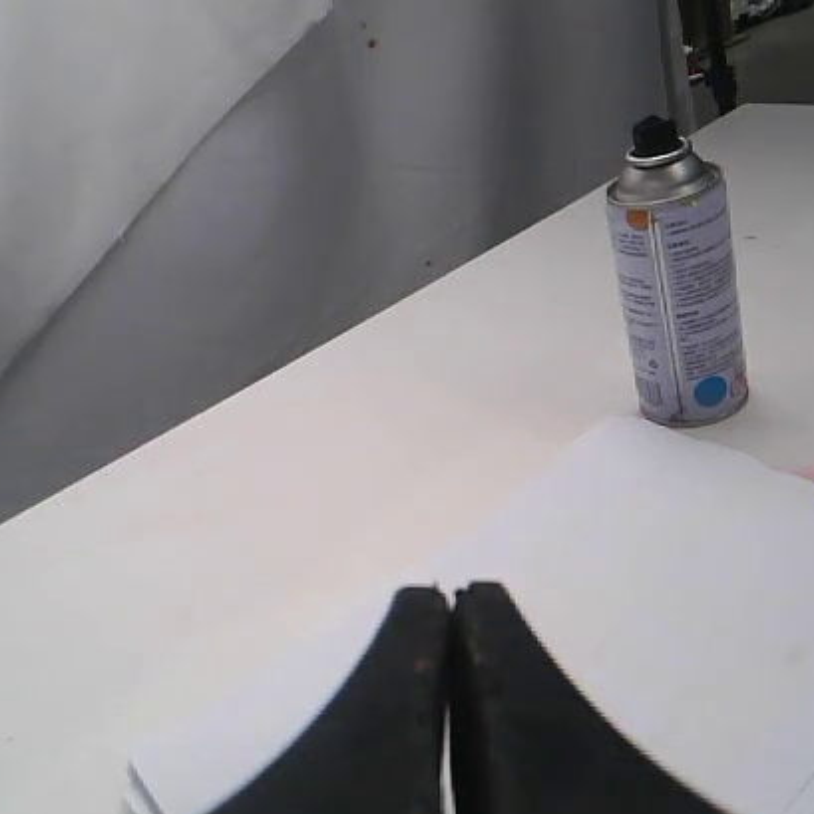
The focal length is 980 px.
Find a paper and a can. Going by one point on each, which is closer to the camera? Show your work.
Paper: pixel (685, 617), depth ≈ 41.2 cm
Can: pixel (677, 299), depth ≈ 49.6 cm
Compare the depths: 41.2 < 49.6
Closer to the camera: paper
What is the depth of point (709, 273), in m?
0.491
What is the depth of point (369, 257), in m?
1.058
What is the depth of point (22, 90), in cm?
79.6
